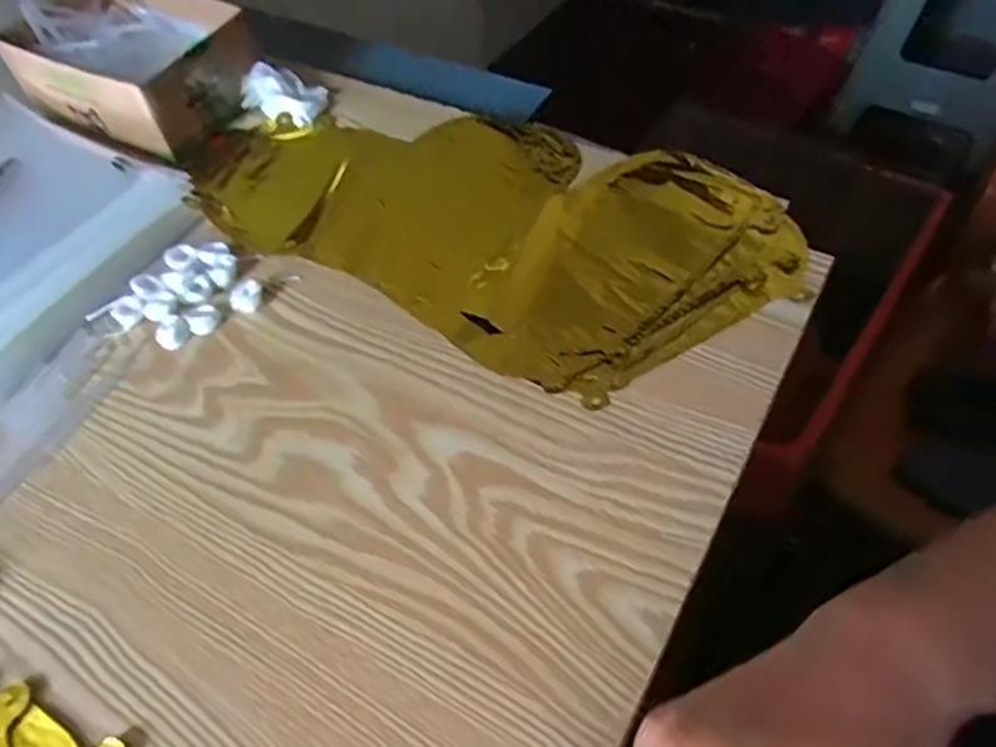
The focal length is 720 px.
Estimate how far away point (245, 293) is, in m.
0.480
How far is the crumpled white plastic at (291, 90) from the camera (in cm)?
61.5
